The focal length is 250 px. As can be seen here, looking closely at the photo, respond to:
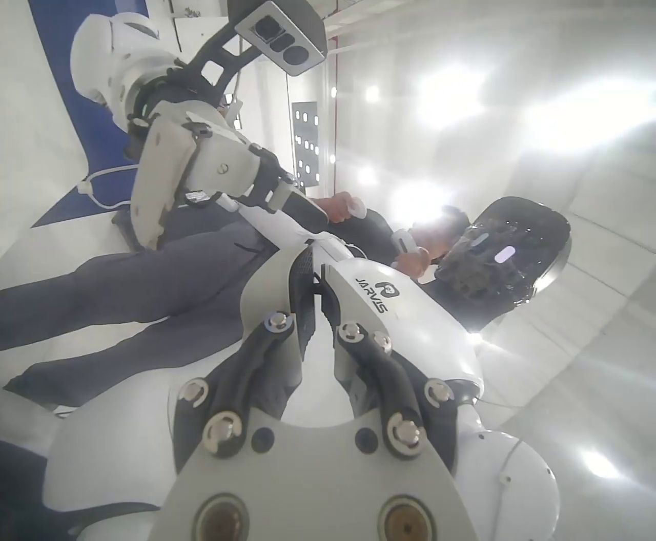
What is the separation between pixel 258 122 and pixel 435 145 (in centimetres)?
480.7

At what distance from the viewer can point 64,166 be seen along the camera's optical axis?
1.422 ft

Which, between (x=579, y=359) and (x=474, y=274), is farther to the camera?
(x=579, y=359)

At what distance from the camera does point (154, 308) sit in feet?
2.145

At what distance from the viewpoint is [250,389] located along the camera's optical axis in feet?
0.235

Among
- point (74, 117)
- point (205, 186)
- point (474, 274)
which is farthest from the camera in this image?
point (74, 117)

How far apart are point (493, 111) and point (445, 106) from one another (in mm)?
920

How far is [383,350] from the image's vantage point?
0.086m

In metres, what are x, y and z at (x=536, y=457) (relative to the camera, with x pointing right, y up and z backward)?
(0.225, -0.193, -0.228)

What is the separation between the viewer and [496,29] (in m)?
3.486

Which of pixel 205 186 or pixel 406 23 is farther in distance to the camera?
pixel 406 23

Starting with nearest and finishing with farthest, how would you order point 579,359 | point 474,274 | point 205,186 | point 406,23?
point 205,186
point 474,274
point 579,359
point 406,23

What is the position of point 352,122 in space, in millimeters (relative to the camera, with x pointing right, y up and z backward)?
(949, 4067, -6653)

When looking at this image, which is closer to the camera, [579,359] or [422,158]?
[579,359]

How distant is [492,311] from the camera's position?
0.421 meters

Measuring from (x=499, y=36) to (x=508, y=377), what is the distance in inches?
219.17

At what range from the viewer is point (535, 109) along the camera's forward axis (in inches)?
137.77

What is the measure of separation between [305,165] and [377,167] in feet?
8.438

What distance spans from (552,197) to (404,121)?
3283 mm

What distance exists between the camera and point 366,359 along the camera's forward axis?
8.1 centimetres

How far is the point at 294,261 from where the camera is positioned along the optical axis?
0.389ft

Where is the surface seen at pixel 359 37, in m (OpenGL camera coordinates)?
(0.984, 5.667, -5.642)

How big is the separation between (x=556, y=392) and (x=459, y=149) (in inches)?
177.24
